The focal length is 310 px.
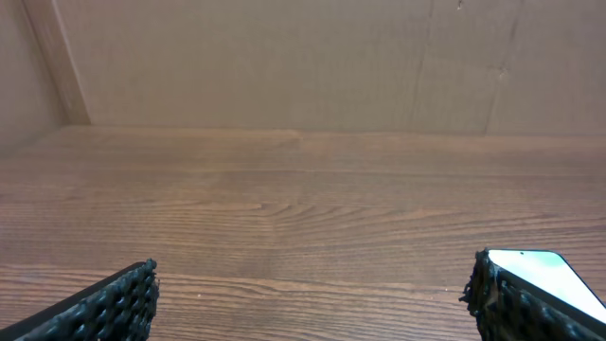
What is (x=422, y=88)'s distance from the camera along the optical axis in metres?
0.568

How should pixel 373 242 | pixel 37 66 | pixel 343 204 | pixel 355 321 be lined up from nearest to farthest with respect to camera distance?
1. pixel 355 321
2. pixel 373 242
3. pixel 343 204
4. pixel 37 66

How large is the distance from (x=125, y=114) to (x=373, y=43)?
0.510 meters

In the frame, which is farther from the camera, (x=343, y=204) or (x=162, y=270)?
(x=343, y=204)

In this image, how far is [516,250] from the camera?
1.085ft

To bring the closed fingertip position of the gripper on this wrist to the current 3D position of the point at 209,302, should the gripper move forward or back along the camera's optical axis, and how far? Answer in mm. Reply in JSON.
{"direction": "forward", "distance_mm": 184}

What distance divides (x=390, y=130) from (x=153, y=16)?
48.1 centimetres

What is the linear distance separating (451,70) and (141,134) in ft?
1.969

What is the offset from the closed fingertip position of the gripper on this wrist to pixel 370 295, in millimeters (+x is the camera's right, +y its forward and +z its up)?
(63, 190, -81)

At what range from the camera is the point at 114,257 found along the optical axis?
1.076ft

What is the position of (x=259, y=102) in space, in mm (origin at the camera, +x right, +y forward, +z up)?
(-85, 600, 133)

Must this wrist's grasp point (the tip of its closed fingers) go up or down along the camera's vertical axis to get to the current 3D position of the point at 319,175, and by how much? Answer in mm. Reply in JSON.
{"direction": "up", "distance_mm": 27}

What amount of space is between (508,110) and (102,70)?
0.782 metres

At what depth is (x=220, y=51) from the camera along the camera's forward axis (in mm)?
558

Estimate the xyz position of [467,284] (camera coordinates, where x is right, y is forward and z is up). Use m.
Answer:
(0.157, 0.294, -0.109)

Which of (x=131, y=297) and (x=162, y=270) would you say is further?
(x=162, y=270)

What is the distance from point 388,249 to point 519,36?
0.453 metres

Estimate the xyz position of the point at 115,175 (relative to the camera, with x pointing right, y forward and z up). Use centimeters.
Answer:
(-29.0, 47.3, -0.7)

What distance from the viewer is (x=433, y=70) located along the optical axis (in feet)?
1.809

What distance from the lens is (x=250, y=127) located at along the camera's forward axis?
24.70 inches

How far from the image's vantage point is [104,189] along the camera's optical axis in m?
0.439

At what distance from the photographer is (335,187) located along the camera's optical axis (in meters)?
0.441

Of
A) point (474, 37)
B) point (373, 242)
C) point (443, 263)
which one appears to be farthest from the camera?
point (474, 37)

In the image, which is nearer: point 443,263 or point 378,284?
point 378,284

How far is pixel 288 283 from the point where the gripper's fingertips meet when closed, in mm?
215

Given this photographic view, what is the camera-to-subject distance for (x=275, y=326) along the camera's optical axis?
0.852ft

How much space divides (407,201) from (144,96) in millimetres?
533
